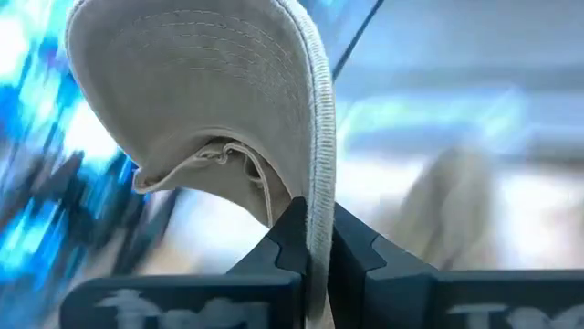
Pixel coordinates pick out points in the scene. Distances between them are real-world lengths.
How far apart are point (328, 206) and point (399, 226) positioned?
42.5 cm

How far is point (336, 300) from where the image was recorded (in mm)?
82

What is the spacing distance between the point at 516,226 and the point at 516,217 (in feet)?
0.046

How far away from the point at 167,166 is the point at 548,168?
495 mm

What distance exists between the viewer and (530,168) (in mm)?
425

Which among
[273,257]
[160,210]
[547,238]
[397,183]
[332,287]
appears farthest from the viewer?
[160,210]

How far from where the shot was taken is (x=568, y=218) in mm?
366

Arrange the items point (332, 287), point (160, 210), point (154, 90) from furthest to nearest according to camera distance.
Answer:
point (160, 210) > point (154, 90) > point (332, 287)

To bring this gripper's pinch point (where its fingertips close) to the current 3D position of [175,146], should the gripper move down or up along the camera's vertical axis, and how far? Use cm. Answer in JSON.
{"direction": "up", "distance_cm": 3.1}

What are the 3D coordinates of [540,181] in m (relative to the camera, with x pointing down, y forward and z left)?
(0.022, 0.408, -0.346)

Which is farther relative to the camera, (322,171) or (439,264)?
(439,264)

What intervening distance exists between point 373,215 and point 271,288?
0.482 m

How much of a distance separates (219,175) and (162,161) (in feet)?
0.129

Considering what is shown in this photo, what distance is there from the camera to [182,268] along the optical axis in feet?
1.999

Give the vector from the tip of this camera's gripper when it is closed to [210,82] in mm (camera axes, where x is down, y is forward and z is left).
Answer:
(-68, 68, 59)

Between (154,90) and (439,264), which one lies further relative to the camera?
(439,264)

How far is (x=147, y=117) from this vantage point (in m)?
0.190

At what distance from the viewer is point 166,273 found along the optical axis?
2.032 ft

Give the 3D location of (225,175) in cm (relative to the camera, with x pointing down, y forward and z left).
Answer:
(0.7, 20.7, 4.6)

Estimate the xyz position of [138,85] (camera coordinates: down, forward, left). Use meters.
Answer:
(-0.048, 0.177, 0.092)

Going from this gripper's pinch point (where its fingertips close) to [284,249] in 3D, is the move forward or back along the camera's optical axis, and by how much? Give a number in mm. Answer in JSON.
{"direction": "back", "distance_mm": 43}

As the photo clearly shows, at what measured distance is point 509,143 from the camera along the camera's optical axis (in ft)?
1.523

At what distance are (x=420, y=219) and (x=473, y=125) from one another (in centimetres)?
20.5

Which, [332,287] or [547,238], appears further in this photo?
[547,238]

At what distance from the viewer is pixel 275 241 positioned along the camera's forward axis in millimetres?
70

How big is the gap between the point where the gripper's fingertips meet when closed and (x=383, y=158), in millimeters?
480

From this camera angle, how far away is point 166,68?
0.173m
